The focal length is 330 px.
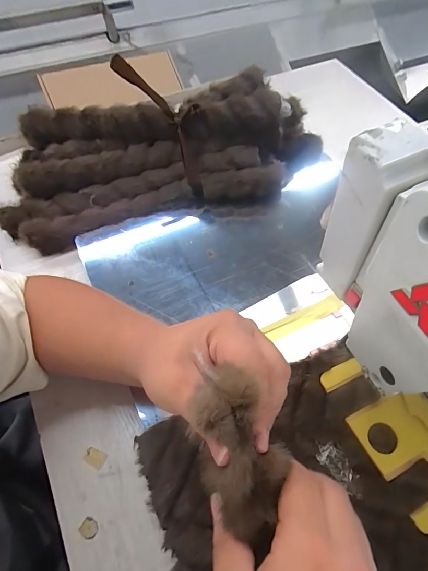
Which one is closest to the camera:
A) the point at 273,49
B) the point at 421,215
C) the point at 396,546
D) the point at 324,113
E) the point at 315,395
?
the point at 421,215

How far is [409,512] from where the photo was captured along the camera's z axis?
263 millimetres

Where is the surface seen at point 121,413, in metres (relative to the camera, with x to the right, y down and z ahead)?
(-0.109, 0.159, 0.385)

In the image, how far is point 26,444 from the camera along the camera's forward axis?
1.572 ft

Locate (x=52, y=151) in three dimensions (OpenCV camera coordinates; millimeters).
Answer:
(-243, -194, 583)

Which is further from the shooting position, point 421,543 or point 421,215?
point 421,543

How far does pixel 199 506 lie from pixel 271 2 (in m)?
1.353

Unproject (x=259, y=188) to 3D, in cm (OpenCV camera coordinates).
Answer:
(7.8, -14.5, 55.4)

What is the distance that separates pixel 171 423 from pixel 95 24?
3.578ft

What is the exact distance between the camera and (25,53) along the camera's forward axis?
99.8 centimetres

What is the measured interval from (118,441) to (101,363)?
0.115 metres

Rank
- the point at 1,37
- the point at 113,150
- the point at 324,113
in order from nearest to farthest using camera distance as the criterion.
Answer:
the point at 113,150, the point at 324,113, the point at 1,37

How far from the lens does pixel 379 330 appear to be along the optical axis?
0.797 ft

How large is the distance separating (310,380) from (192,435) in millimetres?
146

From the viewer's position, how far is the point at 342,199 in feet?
0.796

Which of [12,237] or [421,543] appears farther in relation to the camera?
[12,237]

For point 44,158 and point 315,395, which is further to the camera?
point 44,158

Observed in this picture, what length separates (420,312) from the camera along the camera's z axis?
0.617 feet

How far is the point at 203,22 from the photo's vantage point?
43.89 inches

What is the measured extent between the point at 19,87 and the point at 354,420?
1.096m

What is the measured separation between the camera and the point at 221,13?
1.098 metres

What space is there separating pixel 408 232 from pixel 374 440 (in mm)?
236

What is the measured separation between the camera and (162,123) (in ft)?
1.787
